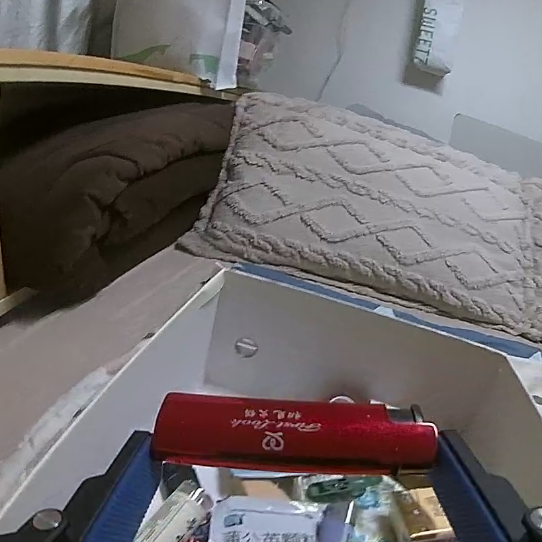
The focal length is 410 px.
To grasp the red lighter, what opening width is needed? about 20 mm
depth of the red lighter about 104 mm
Depth to the open white box, please. about 339 mm
